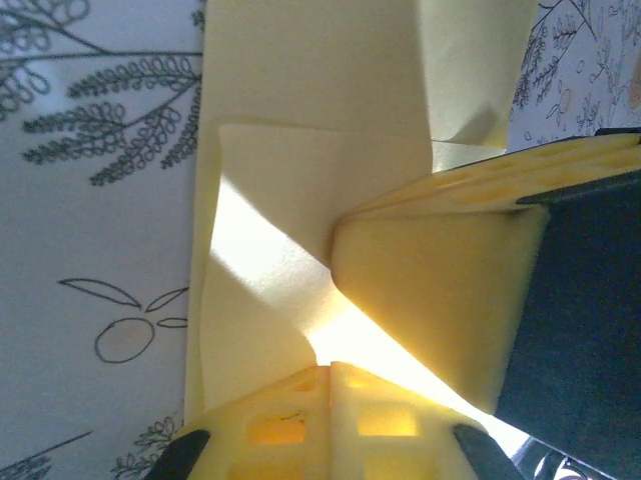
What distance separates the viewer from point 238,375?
3.09 inches

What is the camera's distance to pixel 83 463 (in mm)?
63

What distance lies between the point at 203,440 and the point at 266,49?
0.205 feet

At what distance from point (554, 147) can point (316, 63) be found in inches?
2.31

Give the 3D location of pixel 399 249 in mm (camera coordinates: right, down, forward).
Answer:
(13, 2, 69)

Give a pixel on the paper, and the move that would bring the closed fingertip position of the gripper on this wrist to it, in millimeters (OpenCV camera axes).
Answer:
(280, 150), offset (-9, -50, -25)

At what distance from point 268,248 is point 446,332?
35mm

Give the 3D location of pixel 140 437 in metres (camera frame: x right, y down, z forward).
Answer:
(-0.032, 0.035, 0.068)

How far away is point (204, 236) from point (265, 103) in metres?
0.024

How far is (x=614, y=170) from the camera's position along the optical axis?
0.060 m

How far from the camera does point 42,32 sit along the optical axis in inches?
1.70

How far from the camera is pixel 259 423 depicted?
2.80 inches

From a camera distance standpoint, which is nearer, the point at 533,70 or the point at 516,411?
the point at 516,411

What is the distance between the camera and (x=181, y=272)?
6.4 cm

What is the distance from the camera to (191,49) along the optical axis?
0.176 ft

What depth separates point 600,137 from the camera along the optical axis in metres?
0.085

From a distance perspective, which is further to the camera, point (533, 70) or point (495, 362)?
point (533, 70)

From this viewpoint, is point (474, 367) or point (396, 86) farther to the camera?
point (396, 86)
